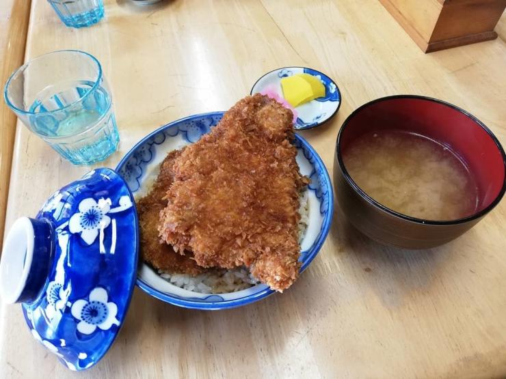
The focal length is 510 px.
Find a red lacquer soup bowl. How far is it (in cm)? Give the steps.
Location: (433, 129)
Opposite edges: (336, 197), (498, 141)
Size in pixels = √((498 - 336)² + (197 - 141)²) = 171 px
Real size ≈ 11.3 cm
Distance = focal length · real size / size in pixels = 510 · 11.3 / 171 = 33.7 cm
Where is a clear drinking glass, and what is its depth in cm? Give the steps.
Location: (66, 104)
Opposite edges: (28, 62), (110, 153)
Size in pixels = √((110 - 28)² + (153 - 62)²) = 122 px
Real size ≈ 10.2 cm
Distance = focal length · real size / size in pixels = 510 · 10.2 / 122 = 42.6 cm
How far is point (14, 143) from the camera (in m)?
0.445
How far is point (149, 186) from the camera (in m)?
0.378
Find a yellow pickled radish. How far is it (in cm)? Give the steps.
Location: (301, 89)
Opposite edges: (282, 89), (324, 87)
Size in pixels = √((324 - 282)² + (89 - 87)²) = 42 px
Real size ≈ 3.7 cm
Distance = focal length · real size / size in pixels = 510 · 3.7 / 42 = 44.9 cm
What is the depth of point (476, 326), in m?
0.329
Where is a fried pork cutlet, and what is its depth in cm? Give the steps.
Location: (239, 194)
Opposite edges: (231, 268), (249, 97)
Size in pixels = √((249 - 231)² + (268 - 97)²) = 172 px
Real size ≈ 11.2 cm
Distance = focal length · real size / size in pixels = 510 · 11.2 / 172 = 33.2 cm
